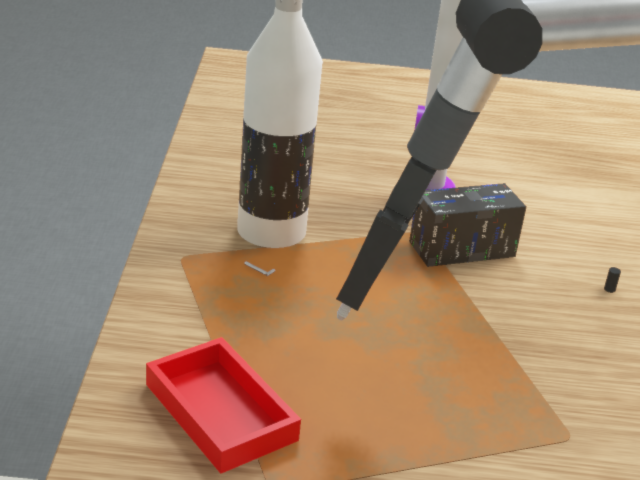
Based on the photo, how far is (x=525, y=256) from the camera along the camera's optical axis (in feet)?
4.509

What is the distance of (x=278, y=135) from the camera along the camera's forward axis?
4.116 ft

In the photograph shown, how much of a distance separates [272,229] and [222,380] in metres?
0.269

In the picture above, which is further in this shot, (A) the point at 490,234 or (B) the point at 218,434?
(A) the point at 490,234

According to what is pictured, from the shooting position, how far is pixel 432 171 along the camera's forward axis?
37.40 inches

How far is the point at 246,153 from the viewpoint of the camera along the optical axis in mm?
1290

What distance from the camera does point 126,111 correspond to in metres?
3.263

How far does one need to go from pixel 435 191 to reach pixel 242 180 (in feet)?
0.786

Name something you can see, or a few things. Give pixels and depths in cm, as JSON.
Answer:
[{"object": "box", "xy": [467, 224], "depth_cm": 131.4}, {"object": "cap", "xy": [612, 279], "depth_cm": 131.0}]

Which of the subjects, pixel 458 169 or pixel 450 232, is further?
pixel 458 169

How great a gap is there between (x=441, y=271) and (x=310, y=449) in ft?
1.201

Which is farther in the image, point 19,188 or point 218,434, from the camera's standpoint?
point 19,188

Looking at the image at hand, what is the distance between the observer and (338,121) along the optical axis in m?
1.661

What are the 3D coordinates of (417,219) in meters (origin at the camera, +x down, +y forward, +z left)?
(-0.026, 1.344, -0.122)

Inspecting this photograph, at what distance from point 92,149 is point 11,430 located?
1.161 meters

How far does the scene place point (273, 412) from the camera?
1.060 metres

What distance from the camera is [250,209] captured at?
4.327 feet

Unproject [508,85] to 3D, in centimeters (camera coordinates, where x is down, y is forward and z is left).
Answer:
(-26.4, 183.9, -32.2)
